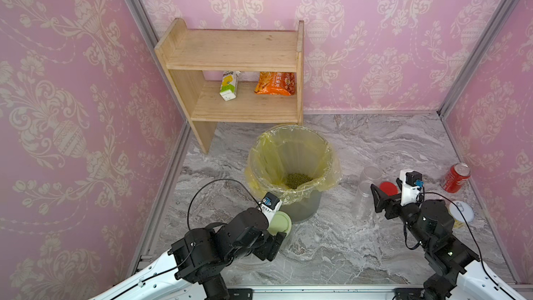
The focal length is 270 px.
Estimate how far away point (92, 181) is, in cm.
71.3
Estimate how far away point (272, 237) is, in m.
0.616
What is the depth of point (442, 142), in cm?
112.4
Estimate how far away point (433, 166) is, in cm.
105.1
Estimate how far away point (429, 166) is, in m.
1.051
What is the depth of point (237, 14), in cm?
91.3
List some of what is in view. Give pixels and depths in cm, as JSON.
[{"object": "green white carton box", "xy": [228, 91], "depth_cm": 94.3}, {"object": "pile of green mung beans", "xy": [291, 179], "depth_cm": 98.5}, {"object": "red soda can", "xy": [458, 174], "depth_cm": 90.0}, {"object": "wooden two-tier shelf", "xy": [219, 76], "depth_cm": 99.0}, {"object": "orange snack bag", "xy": [269, 83], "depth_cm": 96.6}]
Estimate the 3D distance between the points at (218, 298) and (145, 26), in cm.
88.0
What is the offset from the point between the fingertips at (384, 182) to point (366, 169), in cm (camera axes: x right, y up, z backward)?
-2.5, 2.8, -10.8
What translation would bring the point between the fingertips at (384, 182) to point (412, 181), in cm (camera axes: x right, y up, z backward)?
2.6, 2.6, 14.1
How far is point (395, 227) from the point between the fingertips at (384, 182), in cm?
20.6
